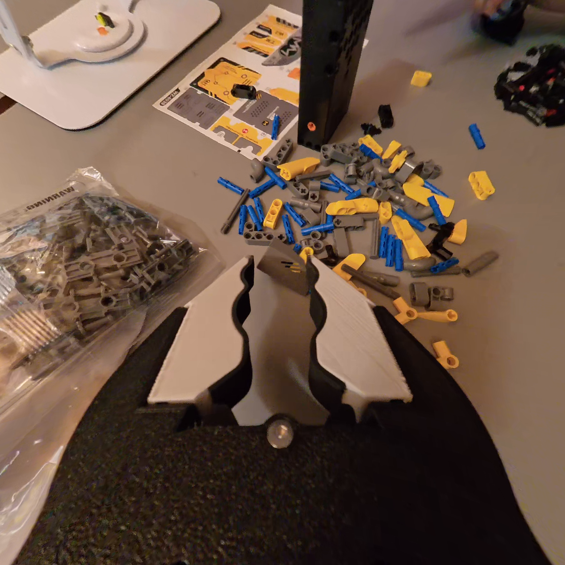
How far into the scene is the point at 515,321, counting from the camera?
1: 15.3 cm
2: 26.3 cm
3: 77.4 cm
4: 45.1 cm
1
Estimate, in the real 3D scene, the distance from the point at 520,278 to the point at 307,1.
1: 40.0 cm
2: 21.1 cm
3: 75.7 cm
2
What is the distance between the camera and the point at 403,425?
1: 24.5 cm
2: 5.7 cm
3: 11.8 cm
4: 2.8 cm
2
nearer the camera? the point at 456,167 or the point at 307,1
1: the point at 456,167
2: the point at 307,1
2
Depth reading at the point at 520,278?
1: 16.2 cm
2: 24.9 cm
1
